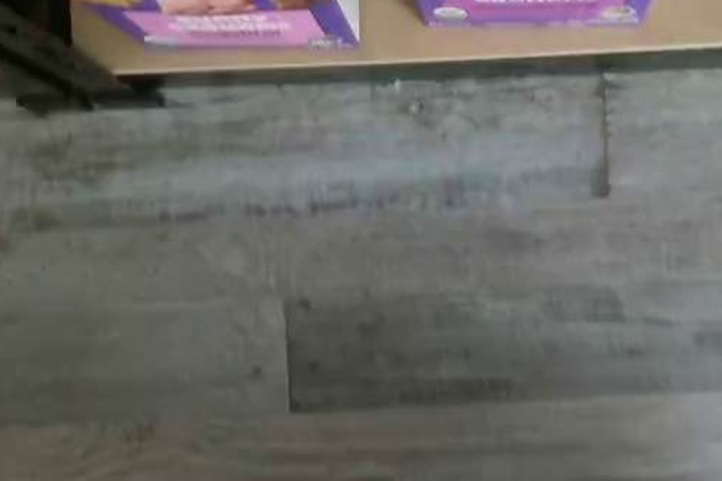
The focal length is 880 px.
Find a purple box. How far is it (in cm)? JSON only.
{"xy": [167, 15], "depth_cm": 49.3}
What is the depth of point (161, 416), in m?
0.653
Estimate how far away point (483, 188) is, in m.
0.637
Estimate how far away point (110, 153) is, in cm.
65.3
